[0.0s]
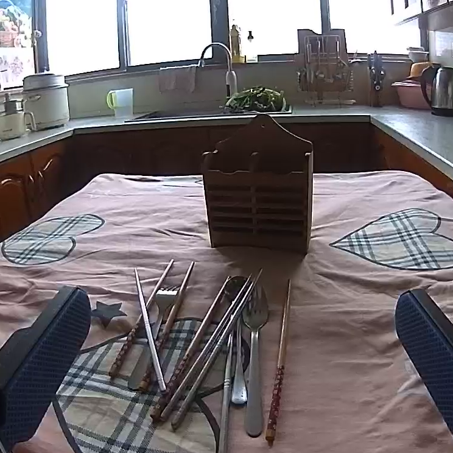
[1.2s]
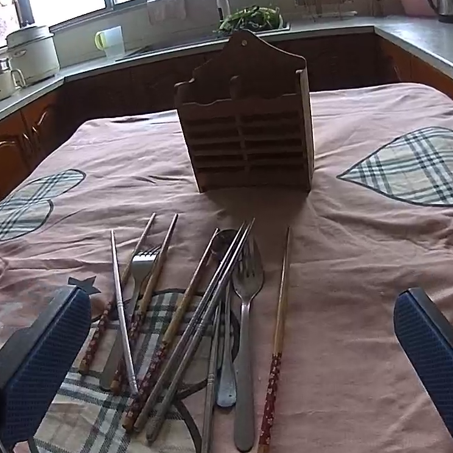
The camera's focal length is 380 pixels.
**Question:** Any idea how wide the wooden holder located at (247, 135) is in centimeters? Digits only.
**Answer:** 15.2

